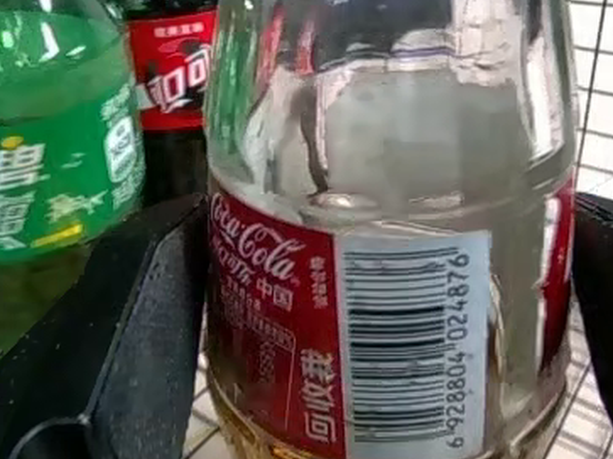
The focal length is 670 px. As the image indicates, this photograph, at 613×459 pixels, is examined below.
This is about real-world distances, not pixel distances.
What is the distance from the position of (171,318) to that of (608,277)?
5.5cm

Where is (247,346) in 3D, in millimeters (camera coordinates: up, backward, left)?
(-15, -87, 7)

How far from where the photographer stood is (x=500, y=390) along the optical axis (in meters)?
0.083

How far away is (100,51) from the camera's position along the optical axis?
144 mm

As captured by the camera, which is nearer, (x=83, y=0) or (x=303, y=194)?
(x=303, y=194)

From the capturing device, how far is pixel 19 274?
0.492 ft

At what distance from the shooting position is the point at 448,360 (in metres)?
0.078

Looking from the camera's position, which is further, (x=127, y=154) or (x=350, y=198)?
(x=127, y=154)

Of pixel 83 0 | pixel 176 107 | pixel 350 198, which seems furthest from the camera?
pixel 176 107

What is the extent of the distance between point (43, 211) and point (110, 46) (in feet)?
0.128

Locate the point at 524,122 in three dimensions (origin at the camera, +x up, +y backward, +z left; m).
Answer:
(0.012, -0.073, -0.024)

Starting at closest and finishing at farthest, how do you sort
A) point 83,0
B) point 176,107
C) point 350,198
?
point 350,198 < point 83,0 < point 176,107

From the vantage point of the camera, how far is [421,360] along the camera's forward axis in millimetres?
78

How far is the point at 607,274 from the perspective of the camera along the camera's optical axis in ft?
0.276

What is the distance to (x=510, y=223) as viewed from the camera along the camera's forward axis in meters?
0.073

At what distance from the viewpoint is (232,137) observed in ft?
0.261

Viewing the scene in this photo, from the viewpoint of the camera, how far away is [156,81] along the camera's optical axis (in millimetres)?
178

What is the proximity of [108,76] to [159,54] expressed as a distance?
0.103 ft

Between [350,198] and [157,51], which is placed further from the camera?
[157,51]

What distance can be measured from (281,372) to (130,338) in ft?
0.071

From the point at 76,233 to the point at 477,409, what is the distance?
0.330 ft

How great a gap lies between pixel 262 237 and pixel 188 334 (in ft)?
0.072

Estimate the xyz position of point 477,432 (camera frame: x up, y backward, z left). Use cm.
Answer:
(-2.5, -8.4, -2.1)
